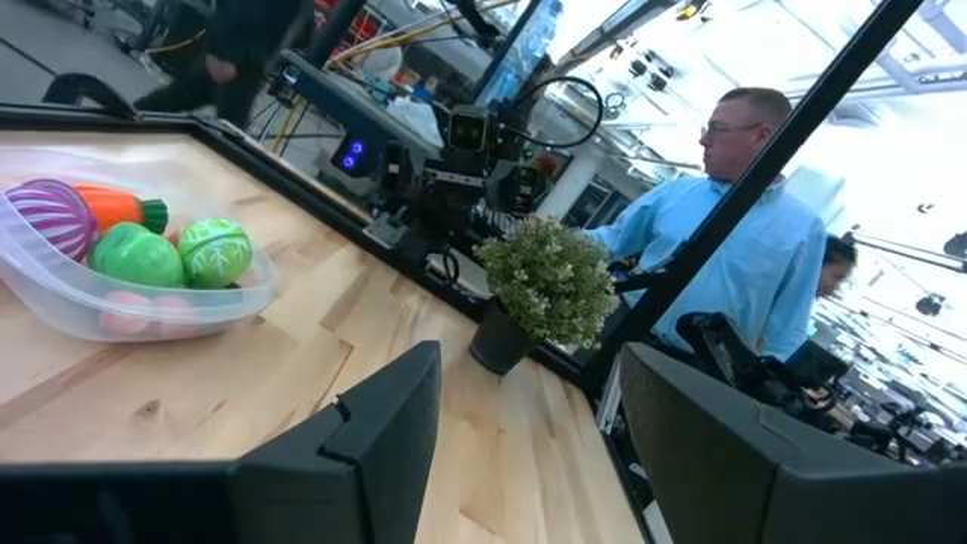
Only counting the approach direction, the orange carrot near (112, 204) is forward of the fingertip plane by 250 mm.
To be in line with the orange carrot near (112, 204), the fingertips should slide 283 mm to the left.
